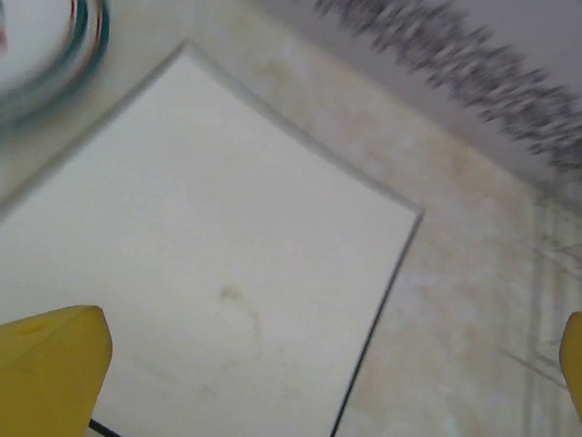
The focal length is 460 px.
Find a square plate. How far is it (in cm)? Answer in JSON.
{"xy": [201, 268], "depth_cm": 28.1}
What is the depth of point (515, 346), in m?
0.359
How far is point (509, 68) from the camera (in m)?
0.377
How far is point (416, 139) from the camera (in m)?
0.422
